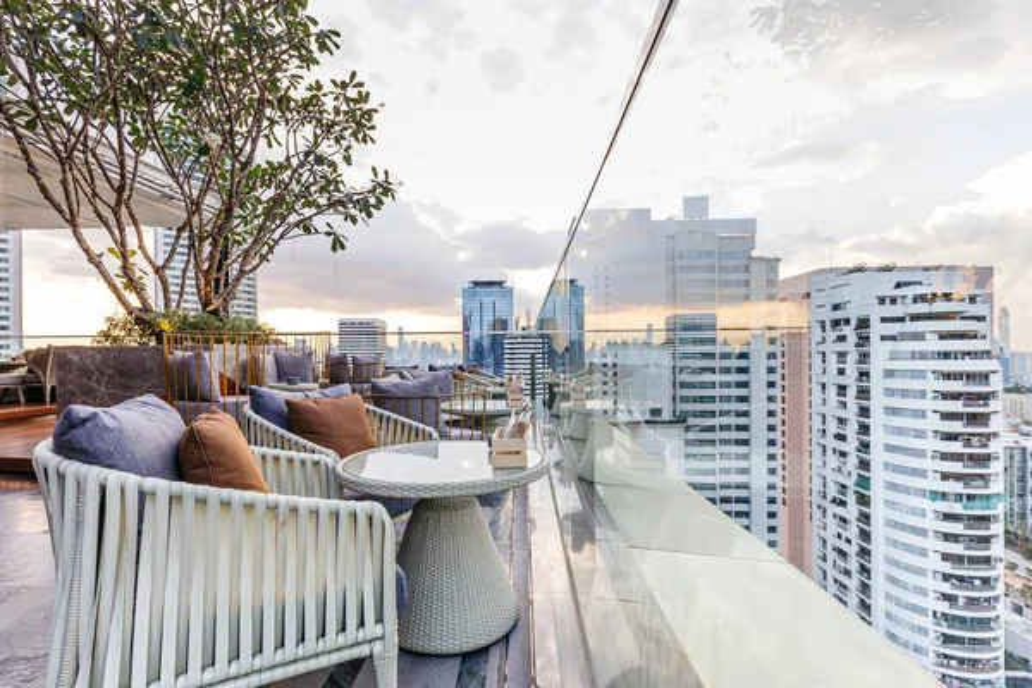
Length of the brown throw pillow at x=332, y=423 (longest side), in m? Answer in JSON. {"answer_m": 0.50}
